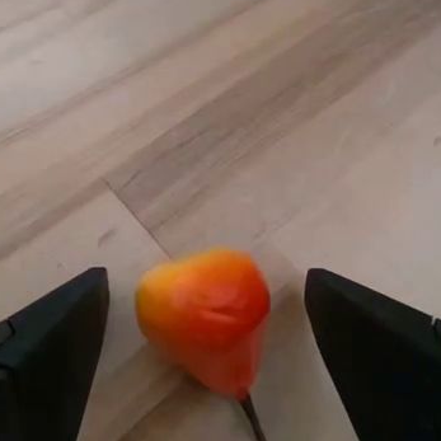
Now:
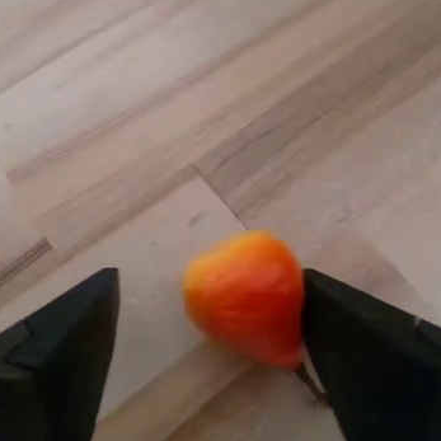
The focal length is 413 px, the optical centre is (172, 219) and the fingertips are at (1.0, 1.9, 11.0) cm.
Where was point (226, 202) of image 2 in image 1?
[139, 218]
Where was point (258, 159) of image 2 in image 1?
[172, 172]
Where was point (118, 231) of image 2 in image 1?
[19, 252]
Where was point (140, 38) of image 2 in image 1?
[47, 41]
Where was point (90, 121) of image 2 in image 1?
out of view
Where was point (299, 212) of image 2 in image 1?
[215, 228]
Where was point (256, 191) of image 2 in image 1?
[170, 206]
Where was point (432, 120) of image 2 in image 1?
[340, 135]
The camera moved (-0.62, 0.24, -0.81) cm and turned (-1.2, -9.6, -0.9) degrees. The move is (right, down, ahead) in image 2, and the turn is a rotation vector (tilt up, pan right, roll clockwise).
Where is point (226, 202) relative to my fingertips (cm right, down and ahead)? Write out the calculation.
In image 1: (139, 218)
Lens distortion: small
Corrected for the turn = (139, 218) rotated by (1.2, 9.6, 0.9) degrees = (208, 209)
Disparity in x = 208 - 226 = -18 px
Pixels from centre = 208 - 172 = 36 px
Depth = (focal length · move right - pixels from centre · move ahead) / disparity = (413 · (-0.62) - 36 · (-0.81)) / (-18) = (-256.06 - (-29.16)) / (-18) = -226.9 / (-18) = 12.6 cm
Right of the camera = (x - centre x) · depth / focal length = (226 - 172) · 12.6 / 413 = 1.6 cm
Down from the camera = (y - centre y) · depth / focal length = (202 - 219) · 12.6 / 413 = -0.5 cm
Offset = (right, down, depth) - fingertips = (1.6, -0.5, 12.6) - (1.0, 1.9, 11.0) = (0.6, -2.4, 1.6) cm
Is that point where the fingertips would close? no
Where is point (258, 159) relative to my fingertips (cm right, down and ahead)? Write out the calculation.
In image 1: (172, 172)
Lens distortion: small
Corrected for the turn = (172, 172) rotated by (1.2, 9.6, 0.9) degrees = (243, 163)
Disparity in x = 243 - 258 = -15 px
Pixels from centre = 243 - 172 = 71 px
Depth = (focal length · move right - pixels from centre · move ahead) / disparity = (413 · (-0.62) - 71 · (-0.81)) / (-15) = (-256.06 - (-57.51)) / (-15) = -198.55 / (-15) = 13.2 cm
Right of the camera = (x - centre x) · depth / focal length = (258 - 172) · 13.2 / 413 = 2.7 cm
Down from the camera = (y - centre y) · depth / focal length = (159 - 219) · 13.2 / 413 = -1.9 cm
Offset = (right, down, depth) - fingertips = (2.7, -1.9, 13.2) - (1.0, 1.9, 11.0) = (1.7, -3.8, 2.2) cm
Is that point where the fingertips would close? no
